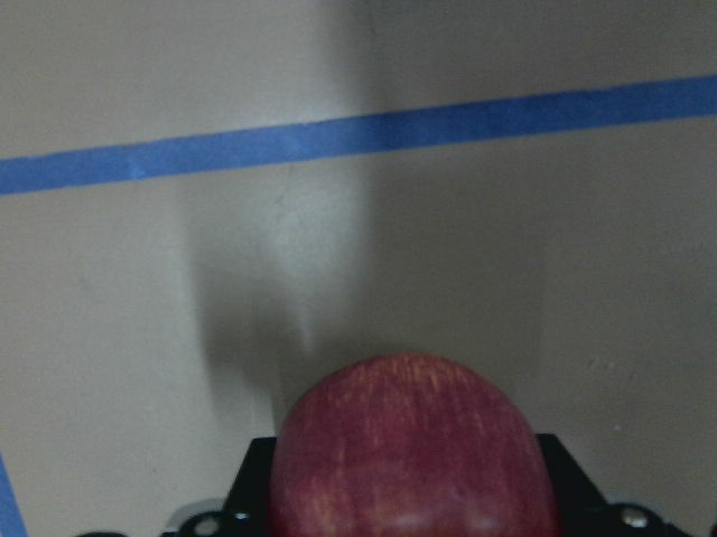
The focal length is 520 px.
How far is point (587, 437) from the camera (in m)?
0.168
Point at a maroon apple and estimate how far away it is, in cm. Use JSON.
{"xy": [404, 446], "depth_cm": 11.7}
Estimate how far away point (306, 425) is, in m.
0.131
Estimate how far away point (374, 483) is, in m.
0.113
